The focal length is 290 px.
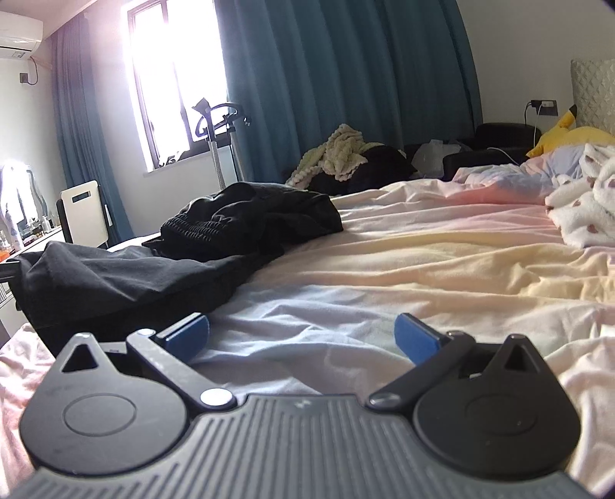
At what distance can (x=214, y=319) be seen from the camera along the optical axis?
351 millimetres

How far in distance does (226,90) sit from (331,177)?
2.869 ft

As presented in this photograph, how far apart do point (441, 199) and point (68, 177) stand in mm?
2317

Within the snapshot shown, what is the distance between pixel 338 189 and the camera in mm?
1348

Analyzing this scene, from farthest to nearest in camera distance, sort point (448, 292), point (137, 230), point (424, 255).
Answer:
point (137, 230) → point (424, 255) → point (448, 292)

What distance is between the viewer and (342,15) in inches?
52.25

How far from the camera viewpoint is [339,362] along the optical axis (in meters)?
0.237

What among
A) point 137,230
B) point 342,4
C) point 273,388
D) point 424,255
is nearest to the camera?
point 273,388

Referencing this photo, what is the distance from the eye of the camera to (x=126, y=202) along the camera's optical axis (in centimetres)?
183.7

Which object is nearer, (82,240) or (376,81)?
(82,240)

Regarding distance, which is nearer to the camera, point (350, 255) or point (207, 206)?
point (350, 255)

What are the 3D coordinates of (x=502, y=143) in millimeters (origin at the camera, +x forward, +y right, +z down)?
(1309, 1189, -616)

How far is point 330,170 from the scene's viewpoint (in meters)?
1.352

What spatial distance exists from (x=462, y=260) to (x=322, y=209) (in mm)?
298

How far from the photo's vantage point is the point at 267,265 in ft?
1.569

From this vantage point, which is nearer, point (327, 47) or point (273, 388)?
point (273, 388)

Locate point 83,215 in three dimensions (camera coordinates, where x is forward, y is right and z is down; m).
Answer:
(1.120, -1.079, -0.157)

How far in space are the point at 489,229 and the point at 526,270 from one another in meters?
0.133

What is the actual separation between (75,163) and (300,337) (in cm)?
219.7

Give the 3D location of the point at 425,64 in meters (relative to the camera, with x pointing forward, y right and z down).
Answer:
(1.460, 0.810, -1.191)

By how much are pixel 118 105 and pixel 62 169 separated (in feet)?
2.124

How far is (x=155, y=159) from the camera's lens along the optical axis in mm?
1818

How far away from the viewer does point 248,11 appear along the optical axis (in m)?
1.307
